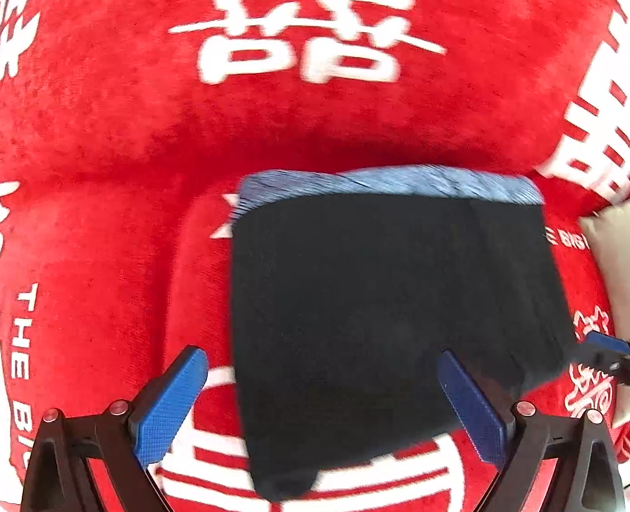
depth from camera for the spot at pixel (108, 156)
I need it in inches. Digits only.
8.2
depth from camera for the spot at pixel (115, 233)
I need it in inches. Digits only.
9.5
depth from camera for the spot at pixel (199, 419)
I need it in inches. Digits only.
6.7
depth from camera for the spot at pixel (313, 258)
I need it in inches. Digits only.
7.4
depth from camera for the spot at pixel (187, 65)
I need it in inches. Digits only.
6.1
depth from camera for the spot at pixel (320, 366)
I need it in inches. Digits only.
6.4
